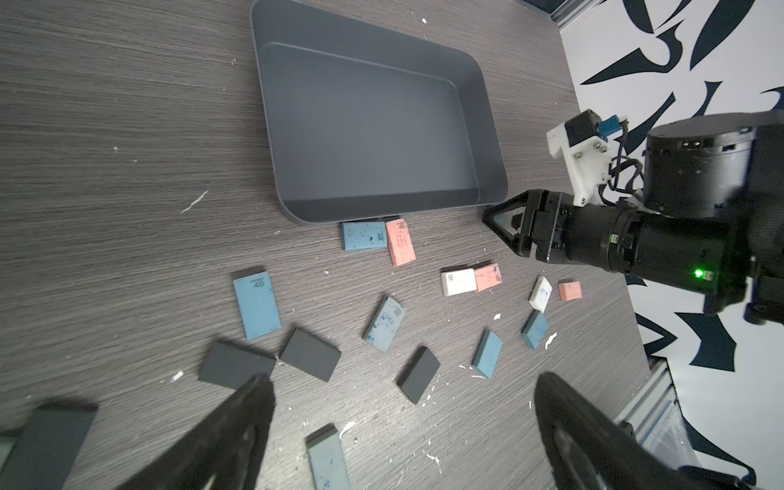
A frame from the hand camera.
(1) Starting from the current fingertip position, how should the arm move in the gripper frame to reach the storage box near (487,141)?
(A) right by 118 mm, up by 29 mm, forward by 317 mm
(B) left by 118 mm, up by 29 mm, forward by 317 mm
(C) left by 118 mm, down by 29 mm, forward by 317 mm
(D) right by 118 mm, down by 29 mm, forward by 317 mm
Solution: A
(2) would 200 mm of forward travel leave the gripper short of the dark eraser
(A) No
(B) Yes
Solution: A
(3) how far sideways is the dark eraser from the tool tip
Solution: Right by 18 mm.
